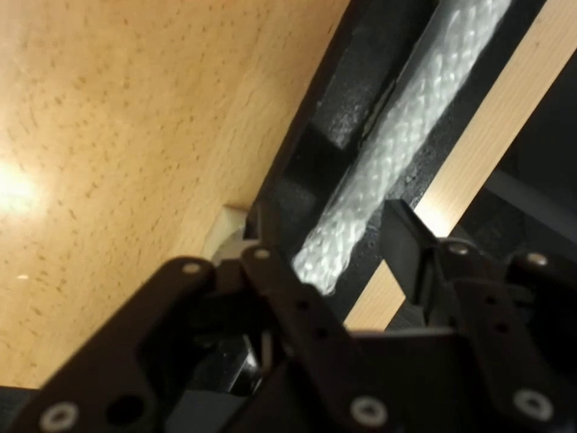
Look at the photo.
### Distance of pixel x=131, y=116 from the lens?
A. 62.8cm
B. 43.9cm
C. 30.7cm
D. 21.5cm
D.

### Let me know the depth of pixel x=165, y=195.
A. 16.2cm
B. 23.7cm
B.

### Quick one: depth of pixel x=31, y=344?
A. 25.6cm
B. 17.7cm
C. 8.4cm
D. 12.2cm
A.

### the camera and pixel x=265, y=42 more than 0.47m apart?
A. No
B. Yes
A.

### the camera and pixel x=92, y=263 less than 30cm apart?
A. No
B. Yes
B.

